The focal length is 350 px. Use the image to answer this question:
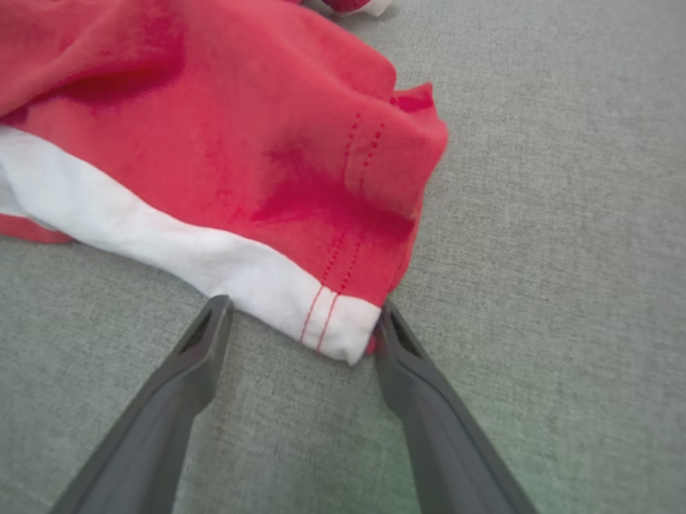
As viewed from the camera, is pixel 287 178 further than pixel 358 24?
No

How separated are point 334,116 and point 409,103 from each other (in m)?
0.06

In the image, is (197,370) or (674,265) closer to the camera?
(197,370)

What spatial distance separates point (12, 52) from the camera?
4.52 inches

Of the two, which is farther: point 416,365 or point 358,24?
point 358,24

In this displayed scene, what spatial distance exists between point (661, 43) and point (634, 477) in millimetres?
201

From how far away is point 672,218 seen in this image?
12.1 centimetres

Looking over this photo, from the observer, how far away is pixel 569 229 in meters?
0.12

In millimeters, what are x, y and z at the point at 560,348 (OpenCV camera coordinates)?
(59, 25, 102)

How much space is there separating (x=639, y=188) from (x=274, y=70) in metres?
0.12

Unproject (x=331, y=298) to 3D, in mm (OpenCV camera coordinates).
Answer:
(-3, 12, 97)

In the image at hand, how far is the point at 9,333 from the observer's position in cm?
11.0

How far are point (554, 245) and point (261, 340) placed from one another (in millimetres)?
95

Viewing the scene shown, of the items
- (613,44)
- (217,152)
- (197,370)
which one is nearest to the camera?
(197,370)

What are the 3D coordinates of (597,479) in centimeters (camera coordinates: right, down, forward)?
(6.1, 5.4, 8.9)

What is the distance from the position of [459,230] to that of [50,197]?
136 millimetres

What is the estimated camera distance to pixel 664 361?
3.94 inches

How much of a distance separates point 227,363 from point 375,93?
0.09 meters

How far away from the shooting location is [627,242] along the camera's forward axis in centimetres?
11.6

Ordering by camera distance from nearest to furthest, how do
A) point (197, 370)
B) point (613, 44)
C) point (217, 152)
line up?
1. point (197, 370)
2. point (217, 152)
3. point (613, 44)

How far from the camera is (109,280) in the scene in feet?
0.38

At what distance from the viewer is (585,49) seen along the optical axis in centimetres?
17.4

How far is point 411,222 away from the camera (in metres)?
0.10
